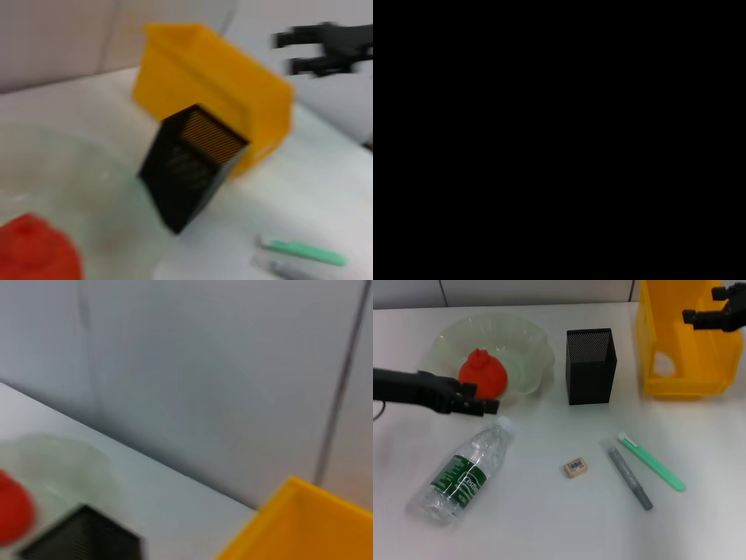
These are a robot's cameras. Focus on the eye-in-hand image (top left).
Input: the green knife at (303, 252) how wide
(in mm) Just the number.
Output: 17
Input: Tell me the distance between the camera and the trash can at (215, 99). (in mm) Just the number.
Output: 434
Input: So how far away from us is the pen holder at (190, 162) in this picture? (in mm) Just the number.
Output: 327
